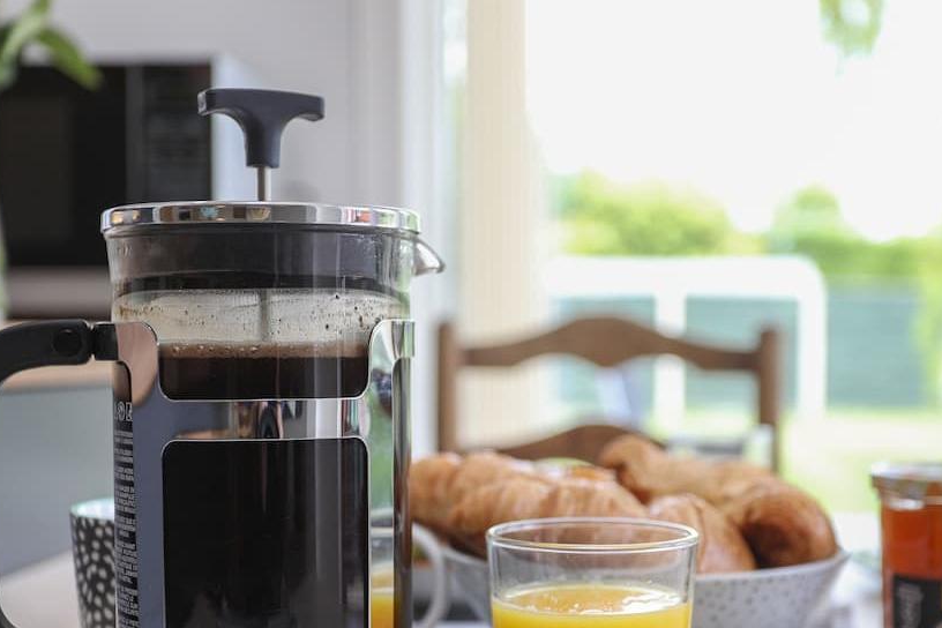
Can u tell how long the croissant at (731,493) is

0.134 meters

